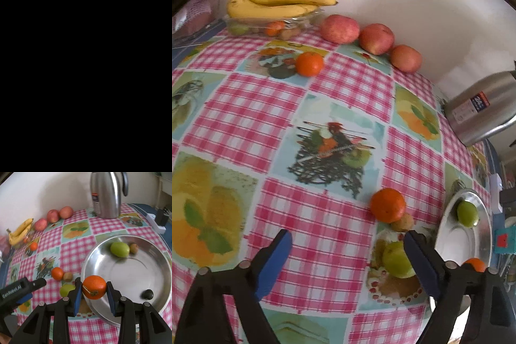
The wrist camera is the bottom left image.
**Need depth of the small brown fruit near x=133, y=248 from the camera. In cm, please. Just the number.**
19.0

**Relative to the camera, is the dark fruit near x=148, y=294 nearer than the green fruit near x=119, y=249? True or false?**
True

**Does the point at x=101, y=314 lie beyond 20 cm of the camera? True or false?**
False

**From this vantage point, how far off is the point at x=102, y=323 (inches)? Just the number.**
5.2

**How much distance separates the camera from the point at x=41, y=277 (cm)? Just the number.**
23.4

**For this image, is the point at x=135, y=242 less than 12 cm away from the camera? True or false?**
False

